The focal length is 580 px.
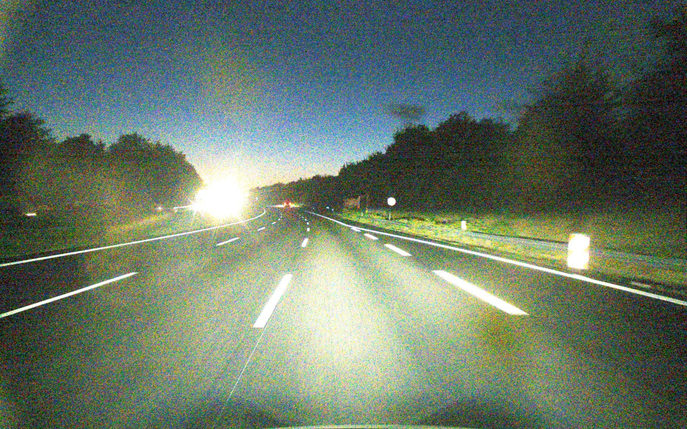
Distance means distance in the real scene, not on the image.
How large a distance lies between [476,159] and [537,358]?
35525 mm

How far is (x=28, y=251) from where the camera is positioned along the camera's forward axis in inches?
755

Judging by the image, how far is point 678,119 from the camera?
2044cm

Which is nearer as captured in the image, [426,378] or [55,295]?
[426,378]

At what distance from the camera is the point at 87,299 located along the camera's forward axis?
9.72 meters

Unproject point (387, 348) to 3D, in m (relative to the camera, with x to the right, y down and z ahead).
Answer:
(0.43, 1.46, 6.46)

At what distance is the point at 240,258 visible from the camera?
18156 millimetres

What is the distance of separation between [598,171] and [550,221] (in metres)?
3.11

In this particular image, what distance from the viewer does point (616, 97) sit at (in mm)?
23607

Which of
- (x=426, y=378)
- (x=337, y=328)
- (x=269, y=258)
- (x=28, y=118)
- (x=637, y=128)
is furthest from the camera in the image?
(x=28, y=118)

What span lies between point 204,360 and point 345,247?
690 inches

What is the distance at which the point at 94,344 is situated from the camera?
648 cm

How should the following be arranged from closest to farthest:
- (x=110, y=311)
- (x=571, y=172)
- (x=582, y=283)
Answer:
(x=110, y=311) → (x=582, y=283) → (x=571, y=172)

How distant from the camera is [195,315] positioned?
819cm

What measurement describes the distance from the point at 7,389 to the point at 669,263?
1600 centimetres

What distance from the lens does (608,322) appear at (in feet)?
26.3

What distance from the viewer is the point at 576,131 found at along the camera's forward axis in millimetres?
26507

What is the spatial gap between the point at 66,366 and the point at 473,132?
41579 mm

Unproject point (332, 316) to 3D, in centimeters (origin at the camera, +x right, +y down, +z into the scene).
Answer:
(-23, 146, 837)

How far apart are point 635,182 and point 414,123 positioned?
4528cm

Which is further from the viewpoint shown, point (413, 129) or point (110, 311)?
point (413, 129)

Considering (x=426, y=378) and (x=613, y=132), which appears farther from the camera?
(x=613, y=132)

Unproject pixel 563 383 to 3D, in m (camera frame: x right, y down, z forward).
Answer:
(1.95, 1.50, 5.28)
